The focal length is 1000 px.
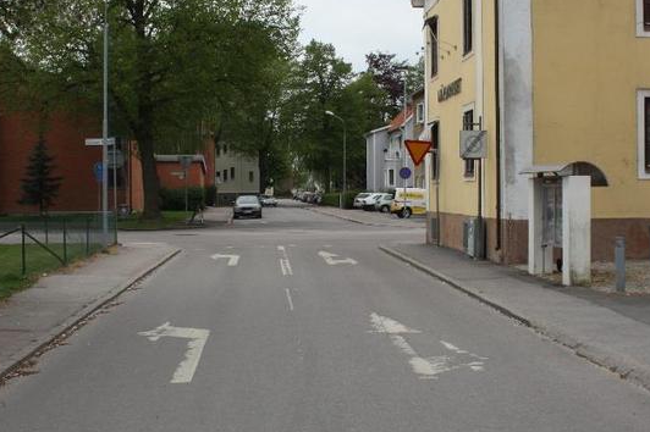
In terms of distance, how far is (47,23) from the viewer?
1519 cm

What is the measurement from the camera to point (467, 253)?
979 inches

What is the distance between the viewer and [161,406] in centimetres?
829

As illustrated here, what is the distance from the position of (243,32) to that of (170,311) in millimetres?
30006

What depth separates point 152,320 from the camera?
47.3 ft

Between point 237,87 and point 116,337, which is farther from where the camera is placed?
point 237,87

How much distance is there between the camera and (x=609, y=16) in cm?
2204

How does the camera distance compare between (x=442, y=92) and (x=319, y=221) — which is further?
(x=319, y=221)

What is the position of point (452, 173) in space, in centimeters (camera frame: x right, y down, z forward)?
(350, -116, 2735)

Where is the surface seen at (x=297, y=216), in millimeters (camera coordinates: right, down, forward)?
(-1819, 41, 66140)

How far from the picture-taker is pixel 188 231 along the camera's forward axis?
44.5m

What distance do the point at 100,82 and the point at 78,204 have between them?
17603 millimetres

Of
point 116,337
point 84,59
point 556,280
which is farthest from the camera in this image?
point 84,59

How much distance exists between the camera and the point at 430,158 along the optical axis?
97.9 feet

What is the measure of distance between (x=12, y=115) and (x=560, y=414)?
47436 mm

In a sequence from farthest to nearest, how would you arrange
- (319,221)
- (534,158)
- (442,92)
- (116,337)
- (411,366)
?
(319,221) > (442,92) > (534,158) > (116,337) > (411,366)

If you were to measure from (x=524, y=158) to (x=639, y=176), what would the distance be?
105 inches

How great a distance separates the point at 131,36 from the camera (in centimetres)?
4171

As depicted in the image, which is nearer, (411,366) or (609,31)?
(411,366)

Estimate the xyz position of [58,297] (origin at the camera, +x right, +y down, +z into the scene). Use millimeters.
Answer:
(-4528, 1378, 16973)

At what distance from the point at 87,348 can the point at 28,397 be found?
9.63 feet

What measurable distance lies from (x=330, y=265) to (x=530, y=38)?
278 inches

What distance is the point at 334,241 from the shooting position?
3512 centimetres
